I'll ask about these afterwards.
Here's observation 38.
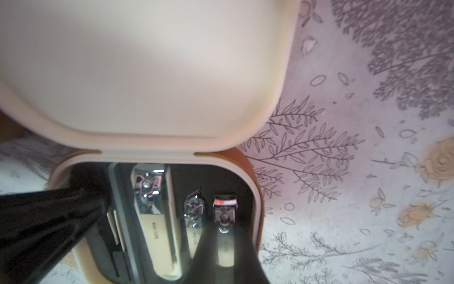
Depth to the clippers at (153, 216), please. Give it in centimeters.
9.1
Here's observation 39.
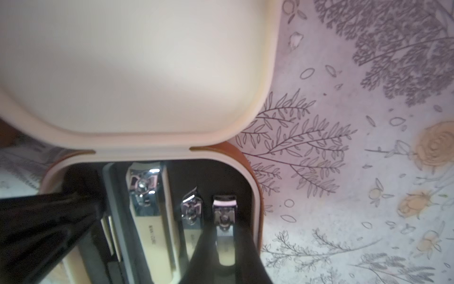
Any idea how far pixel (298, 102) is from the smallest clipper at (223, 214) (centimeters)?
6.9
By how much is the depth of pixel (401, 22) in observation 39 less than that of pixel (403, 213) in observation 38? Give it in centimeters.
2.9
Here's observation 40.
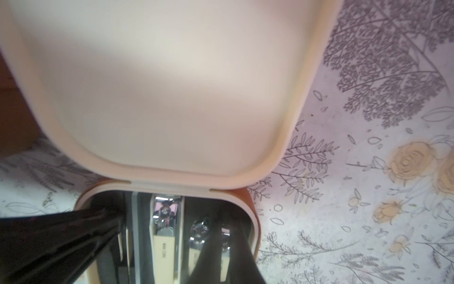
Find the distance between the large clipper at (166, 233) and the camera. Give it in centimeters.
9.8
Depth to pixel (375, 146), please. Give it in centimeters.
10.4
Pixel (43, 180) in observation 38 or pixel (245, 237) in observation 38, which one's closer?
pixel (245, 237) in observation 38
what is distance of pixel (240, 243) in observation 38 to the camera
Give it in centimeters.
7.3
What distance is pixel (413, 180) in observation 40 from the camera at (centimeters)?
11.3
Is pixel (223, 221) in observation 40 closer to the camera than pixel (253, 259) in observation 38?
No.
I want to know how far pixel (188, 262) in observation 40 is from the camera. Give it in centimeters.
10.8
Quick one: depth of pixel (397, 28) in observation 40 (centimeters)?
8.4
